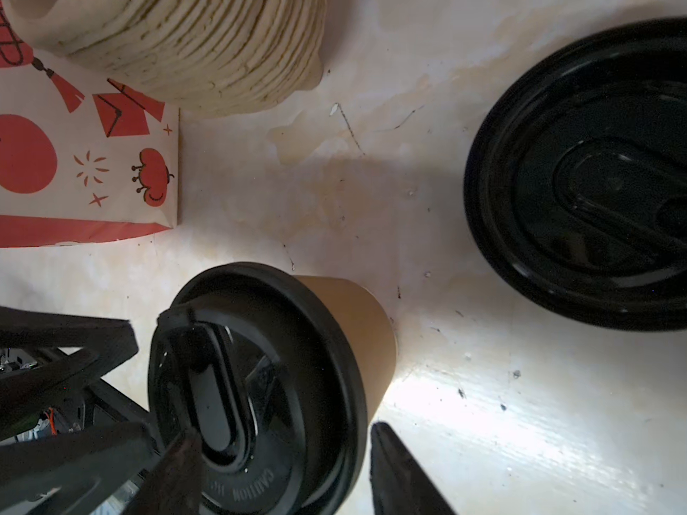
<question>What's the depth to pixel x=361, y=135? Tell me briefly.</question>
<answer>201 millimeters.</answer>
<question>Estimate how far pixel x=471, y=408 lies from the round black plastic lid at x=257, y=395 in the physical scene. Tell me briefly.</question>
<answer>Approximately 119 millimeters.</answer>
<question>How far does the camera sit from the round black plastic lid at x=257, y=395? Tell me briefly.</question>
<answer>107 millimeters or so.</answer>
<question>Depth of pixel x=468, y=184 from the viewer? Tell me briefly.</question>
<answer>The depth is 149 millimeters.</answer>
<question>pixel x=564, y=71 further from lens than pixel x=481, y=330
Write 1 for yes and 0 for no.</question>
<answer>0</answer>
